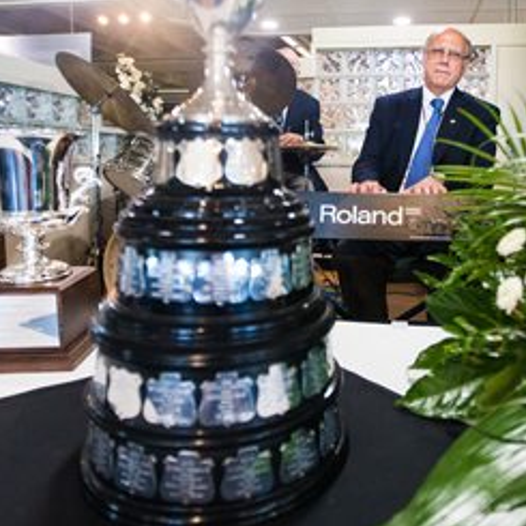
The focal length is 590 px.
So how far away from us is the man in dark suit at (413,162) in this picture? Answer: 1981 millimeters.
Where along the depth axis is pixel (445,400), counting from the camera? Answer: 617 millimeters.
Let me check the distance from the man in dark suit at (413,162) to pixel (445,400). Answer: 1412 millimeters.
